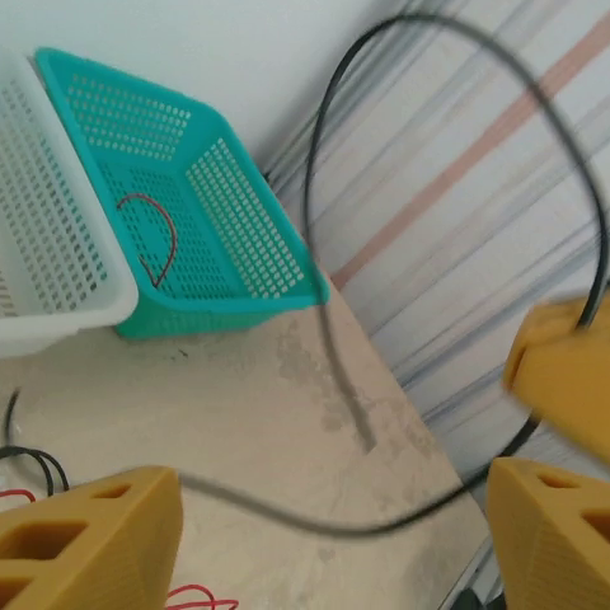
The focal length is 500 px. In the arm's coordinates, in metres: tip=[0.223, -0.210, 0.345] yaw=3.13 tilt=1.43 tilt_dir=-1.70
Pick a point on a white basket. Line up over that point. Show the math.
White basket: at (27, 267)
Going straight down, the gripper lands: below the picture
Gap right in the picture ≈ -0.112 m
Gap up in the picture ≈ 0.320 m
Picture right, in the arm's axes = (cos(yaw), sin(yaw)) = (cos(3.13), sin(3.13)) = (-1.000, 0.012)
Picture up, in the arm's axes = (-sin(yaw), cos(yaw)) = (-0.012, -1.000)
Move = gap right * picture right + gap up * picture up = -0.112 * (-1.000, 0.012) + 0.320 * (-0.012, -1.000) = (0.108, -0.321) m
New position = tip + move = (0.223, -0.210) + (0.108, -0.321) = (0.331, -0.531) m
Distance to move = sqrt(0.108^2 + (-0.321)^2) = 0.339 m
Lined up before the move (within 0.02 m)? 0.339 >= 0.02, so no
